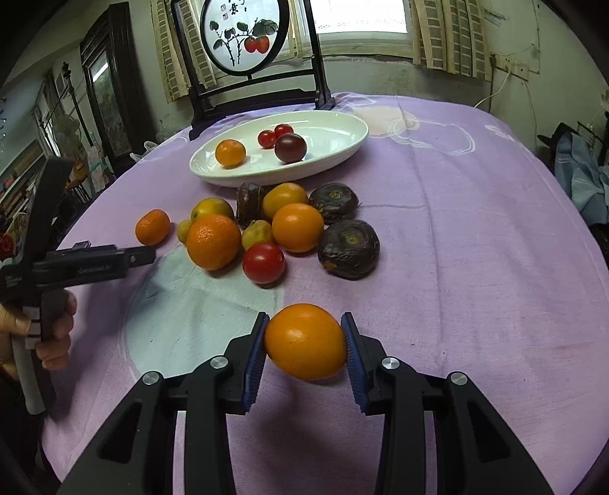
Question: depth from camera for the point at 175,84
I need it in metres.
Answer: Roughly 0.793 m.

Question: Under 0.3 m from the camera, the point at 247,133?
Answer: No.

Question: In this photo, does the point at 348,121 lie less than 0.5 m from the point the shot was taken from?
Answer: Yes.

